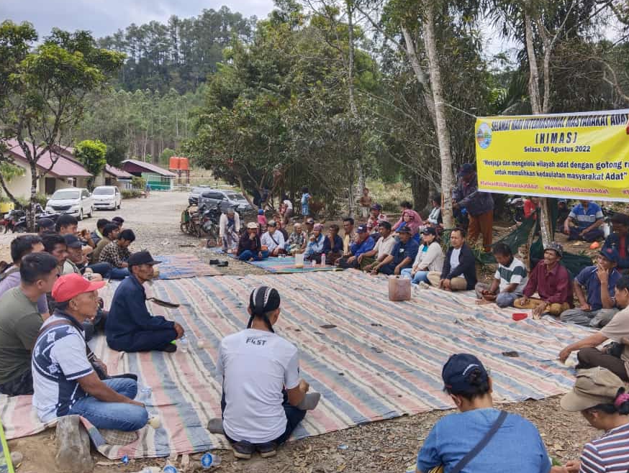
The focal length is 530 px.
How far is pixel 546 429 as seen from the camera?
376cm

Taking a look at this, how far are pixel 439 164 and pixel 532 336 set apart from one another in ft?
24.7

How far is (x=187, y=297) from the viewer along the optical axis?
7.68 meters

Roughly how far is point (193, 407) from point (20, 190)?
27865 mm

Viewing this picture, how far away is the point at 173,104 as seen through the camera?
69880mm

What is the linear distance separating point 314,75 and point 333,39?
9.35ft

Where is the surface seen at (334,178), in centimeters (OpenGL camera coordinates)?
(59, 170, -1547)

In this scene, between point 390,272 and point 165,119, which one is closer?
point 390,272

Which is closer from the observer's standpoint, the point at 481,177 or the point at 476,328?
the point at 476,328

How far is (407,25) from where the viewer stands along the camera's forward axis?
376 inches

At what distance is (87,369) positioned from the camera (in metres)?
3.27

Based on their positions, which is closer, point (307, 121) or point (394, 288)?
point (394, 288)

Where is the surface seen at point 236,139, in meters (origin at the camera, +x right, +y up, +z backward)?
(-2.80, 3.49, -19.11)

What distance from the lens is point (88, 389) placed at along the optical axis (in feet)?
10.9

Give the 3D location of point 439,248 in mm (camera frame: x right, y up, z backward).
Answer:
(1975, -185, -8312)

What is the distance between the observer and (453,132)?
11.8 metres

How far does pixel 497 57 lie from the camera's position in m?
11.5

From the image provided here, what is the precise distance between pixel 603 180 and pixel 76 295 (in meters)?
5.71

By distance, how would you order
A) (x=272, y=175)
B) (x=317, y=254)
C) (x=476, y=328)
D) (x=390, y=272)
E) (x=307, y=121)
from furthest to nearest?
1. (x=272, y=175)
2. (x=307, y=121)
3. (x=317, y=254)
4. (x=390, y=272)
5. (x=476, y=328)

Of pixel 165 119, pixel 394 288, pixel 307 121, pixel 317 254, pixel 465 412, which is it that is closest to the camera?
pixel 465 412

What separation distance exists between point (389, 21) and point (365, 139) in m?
3.53

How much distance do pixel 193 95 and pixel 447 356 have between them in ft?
246

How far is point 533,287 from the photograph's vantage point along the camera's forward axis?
663cm
